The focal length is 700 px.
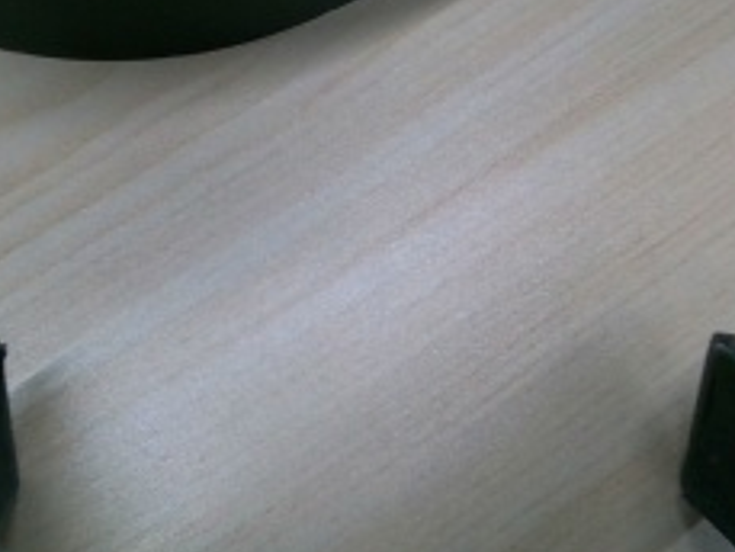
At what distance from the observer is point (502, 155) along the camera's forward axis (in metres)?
0.117

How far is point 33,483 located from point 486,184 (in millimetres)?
81

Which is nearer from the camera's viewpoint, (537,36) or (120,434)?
(120,434)

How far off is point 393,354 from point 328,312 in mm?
11

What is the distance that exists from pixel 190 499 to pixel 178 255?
0.118 ft

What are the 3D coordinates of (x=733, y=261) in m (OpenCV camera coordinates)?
(0.056, -0.002, 0.115)

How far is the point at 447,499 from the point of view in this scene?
0.097m

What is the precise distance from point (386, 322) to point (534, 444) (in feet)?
0.088

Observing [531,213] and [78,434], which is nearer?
[78,434]

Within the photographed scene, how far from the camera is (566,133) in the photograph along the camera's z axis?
119 mm

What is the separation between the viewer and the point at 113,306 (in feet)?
0.327

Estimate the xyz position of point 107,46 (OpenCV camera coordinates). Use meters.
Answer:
(-0.042, -0.037, 0.111)

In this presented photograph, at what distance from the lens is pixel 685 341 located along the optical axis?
0.359 feet

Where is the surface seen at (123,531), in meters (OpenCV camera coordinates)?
(-0.033, 0.035, 0.089)

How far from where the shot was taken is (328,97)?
0.382 ft

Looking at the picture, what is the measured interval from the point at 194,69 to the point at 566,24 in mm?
64

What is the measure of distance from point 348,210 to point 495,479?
4.5cm

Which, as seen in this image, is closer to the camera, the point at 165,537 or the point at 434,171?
the point at 165,537

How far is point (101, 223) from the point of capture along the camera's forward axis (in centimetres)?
10.4

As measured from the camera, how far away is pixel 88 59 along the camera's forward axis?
11.3 centimetres

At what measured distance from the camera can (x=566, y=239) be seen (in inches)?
4.44
